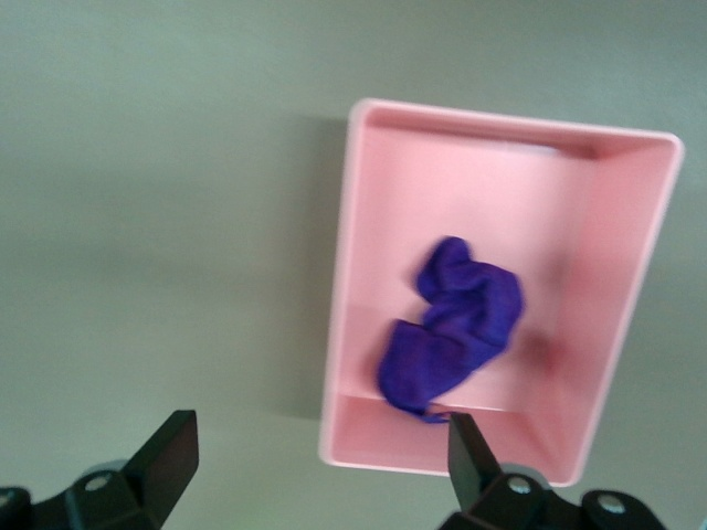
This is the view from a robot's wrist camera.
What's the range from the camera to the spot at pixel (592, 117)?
Approx. 39.9cm.

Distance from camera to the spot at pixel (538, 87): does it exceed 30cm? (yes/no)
Yes.

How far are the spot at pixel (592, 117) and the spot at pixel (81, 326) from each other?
Approx. 57.3cm.

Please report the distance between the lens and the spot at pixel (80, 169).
Approx. 42.1cm.

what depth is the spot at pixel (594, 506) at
Approx. 9.5cm.

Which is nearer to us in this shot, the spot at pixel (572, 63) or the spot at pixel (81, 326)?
The spot at pixel (572, 63).

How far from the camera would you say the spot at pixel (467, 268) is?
Approx. 41.6cm.

